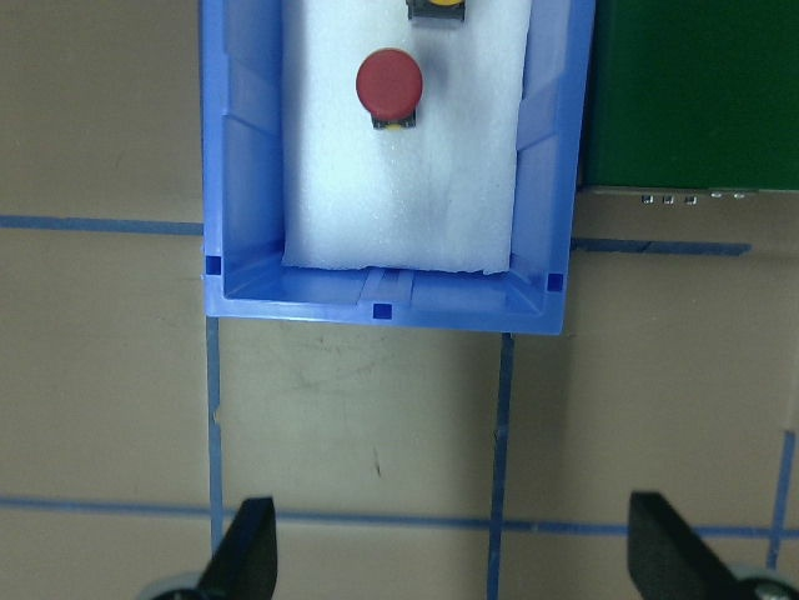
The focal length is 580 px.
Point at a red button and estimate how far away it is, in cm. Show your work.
Pixel: (390, 75)
Opposite edges: (389, 49), (389, 120)
Size in the image = 120 - 49 = 71 px
Actual size ≈ 3.9 cm
Distance = focal length · actual size / size in the image = 580 · 3.9 / 71 = 31.9 cm
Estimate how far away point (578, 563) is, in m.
0.500
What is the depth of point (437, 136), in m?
0.408
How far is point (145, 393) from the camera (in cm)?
48.0
